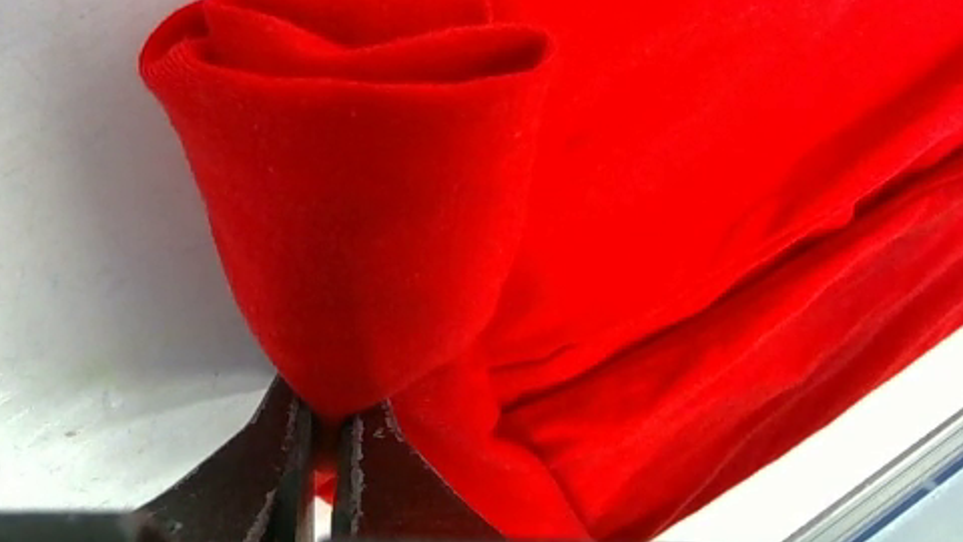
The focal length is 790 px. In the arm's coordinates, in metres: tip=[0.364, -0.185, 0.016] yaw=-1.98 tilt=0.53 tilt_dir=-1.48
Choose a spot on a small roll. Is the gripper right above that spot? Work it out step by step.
Small roll: at (354, 125)
Going straight down, the gripper lands at: (325, 362)
Gap right in the picture: about -0.005 m (as if seen from straight overhead; perspective puts the point's pixel right of the landing spot)
Gap up in the picture: about 0.061 m
Picture right, in the arm's axes = (cos(yaw), sin(yaw)) = (cos(-1.98), sin(-1.98)) = (-0.398, -0.917)
Picture up, in the arm's axes = (-sin(yaw), cos(yaw)) = (0.917, -0.398)
Move = gap right * picture right + gap up * picture up = -0.005 * (-0.398, -0.917) + 0.061 * (0.917, -0.398) = (0.058, -0.020) m
Goal = tip + move = (0.364, -0.185) + (0.058, -0.020) = (0.422, -0.205) m
Distance to move = sqrt(0.058^2 + (-0.020)^2) = 0.061 m
Lined up (within 0.02 m)? 0.061 >= 0.02, so no
